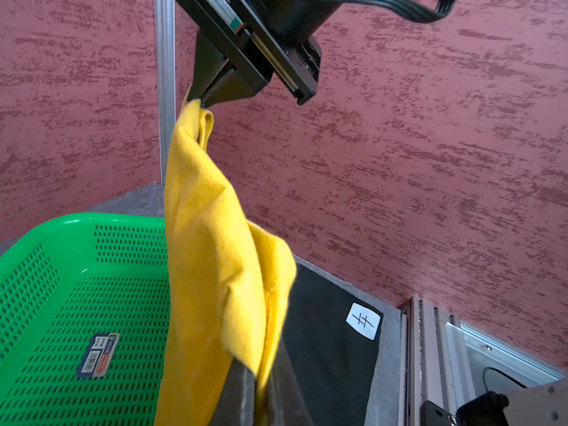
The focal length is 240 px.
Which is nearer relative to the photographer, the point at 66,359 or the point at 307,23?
the point at 307,23

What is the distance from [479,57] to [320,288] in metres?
0.428

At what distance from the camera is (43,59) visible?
382mm

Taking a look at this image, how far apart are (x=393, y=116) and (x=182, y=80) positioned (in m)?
0.516

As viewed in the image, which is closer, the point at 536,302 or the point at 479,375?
the point at 479,375

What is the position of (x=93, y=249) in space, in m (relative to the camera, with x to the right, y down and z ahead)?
(-0.339, 0.061, 0.391)

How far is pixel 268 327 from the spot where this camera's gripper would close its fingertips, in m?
0.020

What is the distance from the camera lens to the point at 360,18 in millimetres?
416

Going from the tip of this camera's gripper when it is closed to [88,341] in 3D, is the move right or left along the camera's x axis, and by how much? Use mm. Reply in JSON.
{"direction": "left", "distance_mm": 267}

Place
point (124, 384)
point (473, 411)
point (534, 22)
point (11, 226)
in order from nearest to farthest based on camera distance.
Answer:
point (473, 411) < point (124, 384) < point (534, 22) < point (11, 226)

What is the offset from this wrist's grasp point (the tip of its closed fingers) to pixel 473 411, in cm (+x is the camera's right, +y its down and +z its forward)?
(19.0, 13.0, 15.6)

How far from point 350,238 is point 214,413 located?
539 mm

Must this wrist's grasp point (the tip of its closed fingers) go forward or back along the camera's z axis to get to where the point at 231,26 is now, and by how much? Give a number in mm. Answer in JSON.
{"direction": "forward", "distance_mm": 38}

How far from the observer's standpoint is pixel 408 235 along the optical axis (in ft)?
1.695

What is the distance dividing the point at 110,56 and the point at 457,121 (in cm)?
68.3

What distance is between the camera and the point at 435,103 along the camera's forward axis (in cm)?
42.0

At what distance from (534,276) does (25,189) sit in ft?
3.130

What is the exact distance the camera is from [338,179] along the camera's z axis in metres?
0.533

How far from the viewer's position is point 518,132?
0.395 meters

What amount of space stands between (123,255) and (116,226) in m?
0.054

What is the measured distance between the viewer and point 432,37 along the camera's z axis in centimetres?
39.1

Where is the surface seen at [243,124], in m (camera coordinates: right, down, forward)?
(-0.102, -0.205, 0.578)

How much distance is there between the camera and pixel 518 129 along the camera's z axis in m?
0.393

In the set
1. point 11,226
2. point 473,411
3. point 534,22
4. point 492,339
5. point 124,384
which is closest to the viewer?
point 473,411

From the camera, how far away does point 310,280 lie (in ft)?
1.628

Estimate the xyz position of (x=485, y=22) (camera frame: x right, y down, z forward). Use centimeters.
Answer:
(28.1, -25.2, 36.4)

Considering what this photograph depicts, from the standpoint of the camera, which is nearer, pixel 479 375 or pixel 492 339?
pixel 479 375
